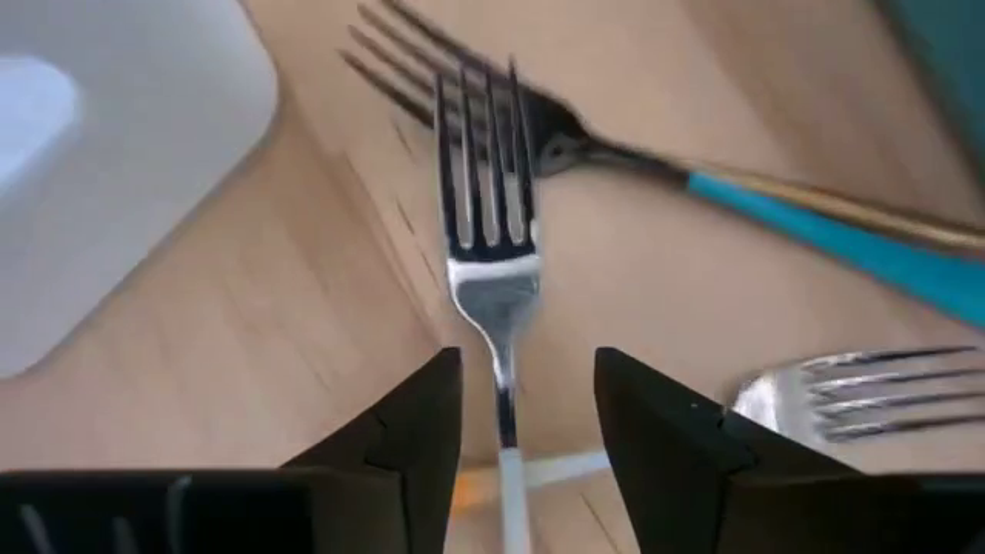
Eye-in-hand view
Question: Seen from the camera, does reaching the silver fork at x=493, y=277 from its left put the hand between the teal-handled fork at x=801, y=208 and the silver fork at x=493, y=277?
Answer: no

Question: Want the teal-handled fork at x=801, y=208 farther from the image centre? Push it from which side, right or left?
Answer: left

